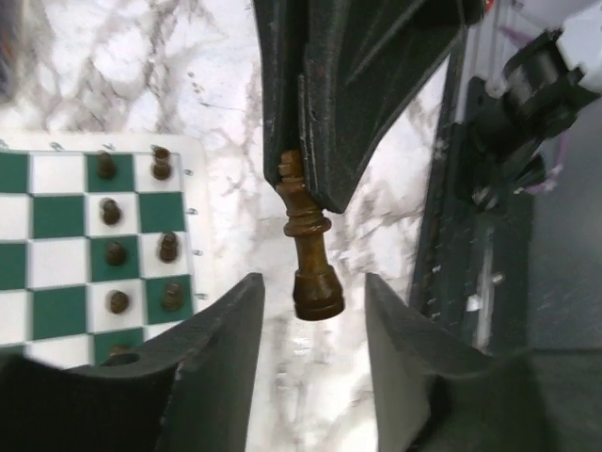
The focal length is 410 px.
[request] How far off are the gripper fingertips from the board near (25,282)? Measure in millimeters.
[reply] 254
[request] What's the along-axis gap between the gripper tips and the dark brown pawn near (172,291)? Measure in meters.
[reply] 0.087
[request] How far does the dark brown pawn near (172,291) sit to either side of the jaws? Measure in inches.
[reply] left 4.6
